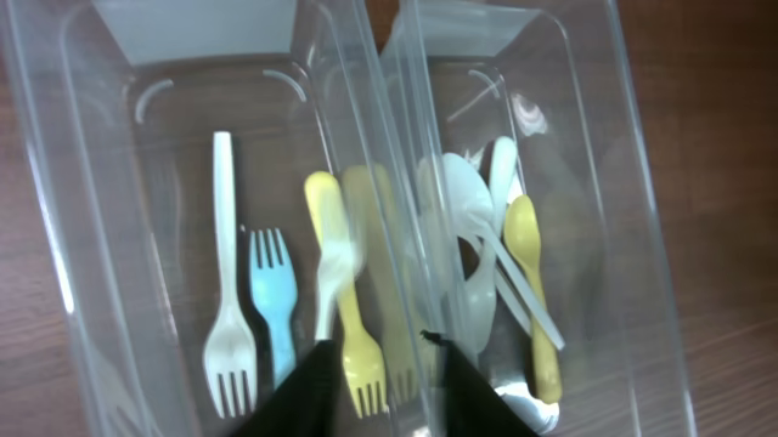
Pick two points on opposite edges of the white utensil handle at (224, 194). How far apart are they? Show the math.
True size ≈ 10.5 cm
Edge pixels: (222, 132), (228, 308)
Size in pixels = sqrt((228 - 222)^2 + (308 - 132)^2) = 176 px
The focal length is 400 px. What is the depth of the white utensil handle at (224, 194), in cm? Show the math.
Distance from the camera = focal length * true size / size in pixels = 400 * 10.5 / 176 = 23.9 cm
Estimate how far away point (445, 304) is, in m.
0.271
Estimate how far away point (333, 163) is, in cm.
26.4
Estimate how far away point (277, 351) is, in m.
0.239
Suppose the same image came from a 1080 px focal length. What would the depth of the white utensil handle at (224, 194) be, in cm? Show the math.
Distance from the camera = focal length * true size / size in pixels = 1080 * 10.5 / 176 = 64.4 cm
